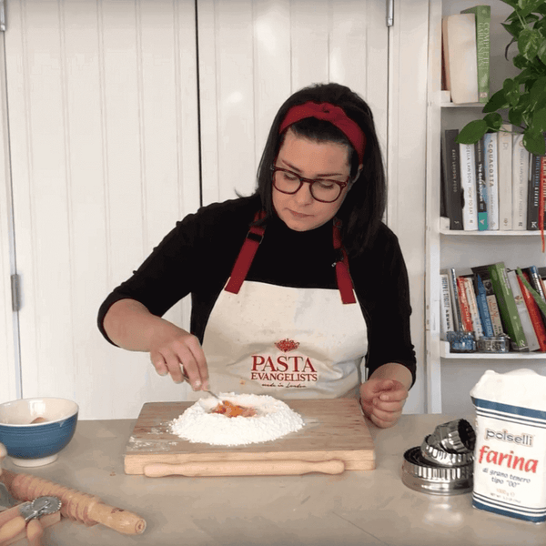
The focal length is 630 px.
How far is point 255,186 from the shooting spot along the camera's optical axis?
2414 mm

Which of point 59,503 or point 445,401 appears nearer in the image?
point 59,503

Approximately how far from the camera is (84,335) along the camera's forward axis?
2523 millimetres

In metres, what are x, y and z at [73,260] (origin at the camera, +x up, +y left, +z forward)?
(0.05, 0.79, 2.49)

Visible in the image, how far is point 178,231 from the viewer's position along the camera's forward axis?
1.74 metres

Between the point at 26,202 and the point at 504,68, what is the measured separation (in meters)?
1.95

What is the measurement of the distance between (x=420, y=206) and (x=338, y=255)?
87cm

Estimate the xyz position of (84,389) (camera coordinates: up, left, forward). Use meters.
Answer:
(-0.47, 0.76, 2.54)

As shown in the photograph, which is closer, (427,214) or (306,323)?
(306,323)

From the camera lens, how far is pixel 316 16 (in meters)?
2.40

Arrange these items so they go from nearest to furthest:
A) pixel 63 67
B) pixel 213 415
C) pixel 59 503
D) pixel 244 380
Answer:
1. pixel 59 503
2. pixel 213 415
3. pixel 244 380
4. pixel 63 67

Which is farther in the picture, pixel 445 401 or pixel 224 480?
pixel 445 401

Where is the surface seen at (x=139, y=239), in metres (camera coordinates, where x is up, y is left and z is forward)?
(0.13, 0.53, 2.49)

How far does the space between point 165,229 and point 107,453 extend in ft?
4.51

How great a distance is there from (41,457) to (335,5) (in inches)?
76.8

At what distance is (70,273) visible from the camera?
2.50 metres

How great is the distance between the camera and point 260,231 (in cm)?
172

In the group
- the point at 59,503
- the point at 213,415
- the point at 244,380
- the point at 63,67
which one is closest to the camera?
the point at 59,503

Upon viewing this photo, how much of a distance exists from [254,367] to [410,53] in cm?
142

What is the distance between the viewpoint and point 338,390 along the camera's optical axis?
5.61 feet

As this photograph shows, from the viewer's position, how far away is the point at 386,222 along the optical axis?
250 centimetres

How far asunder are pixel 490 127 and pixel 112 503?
1.85 metres

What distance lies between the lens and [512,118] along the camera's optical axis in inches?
87.2
